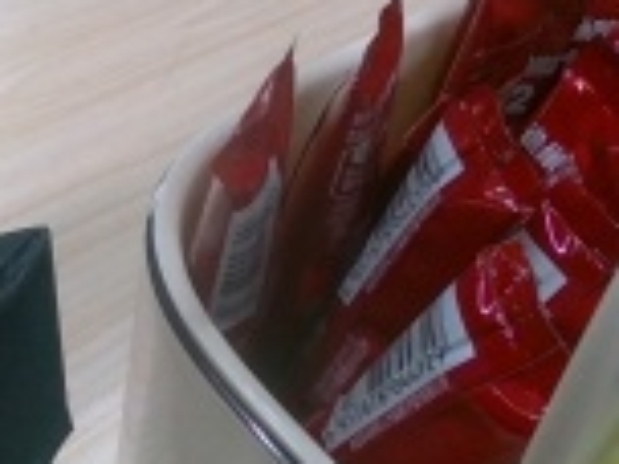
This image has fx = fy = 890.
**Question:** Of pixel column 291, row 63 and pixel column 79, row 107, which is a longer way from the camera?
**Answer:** pixel column 79, row 107

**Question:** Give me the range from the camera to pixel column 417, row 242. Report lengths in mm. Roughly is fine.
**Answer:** 137

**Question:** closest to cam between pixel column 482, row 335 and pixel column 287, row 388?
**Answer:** pixel column 482, row 335

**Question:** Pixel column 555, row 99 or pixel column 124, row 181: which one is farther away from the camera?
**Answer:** pixel column 124, row 181

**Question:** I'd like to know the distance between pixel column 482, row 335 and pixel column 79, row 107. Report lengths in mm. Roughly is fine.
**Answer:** 256

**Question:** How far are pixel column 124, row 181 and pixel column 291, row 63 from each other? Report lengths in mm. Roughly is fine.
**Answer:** 207

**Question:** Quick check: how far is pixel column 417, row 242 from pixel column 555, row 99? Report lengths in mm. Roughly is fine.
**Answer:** 50

